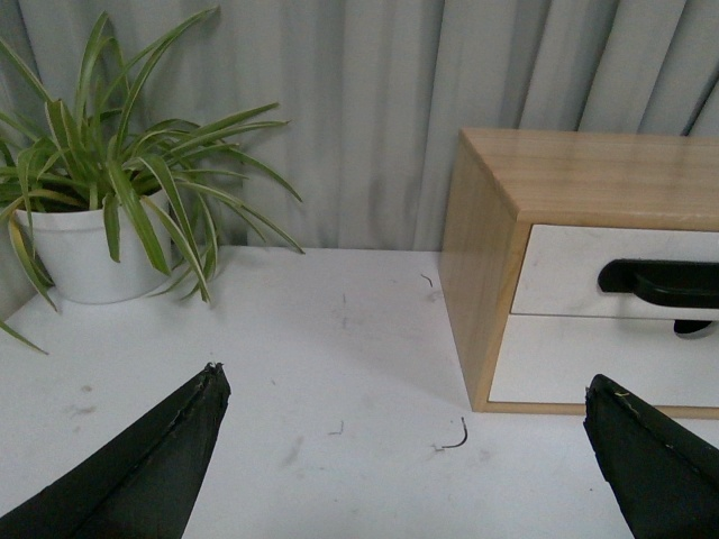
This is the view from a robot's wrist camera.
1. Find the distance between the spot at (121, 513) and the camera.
It's 6.5 cm away.
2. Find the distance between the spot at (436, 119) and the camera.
It's 58.3 cm away.
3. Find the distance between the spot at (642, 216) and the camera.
It's 32.5 cm away.
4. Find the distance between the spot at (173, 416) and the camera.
It's 8.0 cm away.
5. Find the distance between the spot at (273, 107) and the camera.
It's 59.4 cm away.
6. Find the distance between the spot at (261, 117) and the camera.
It's 60.2 cm away.
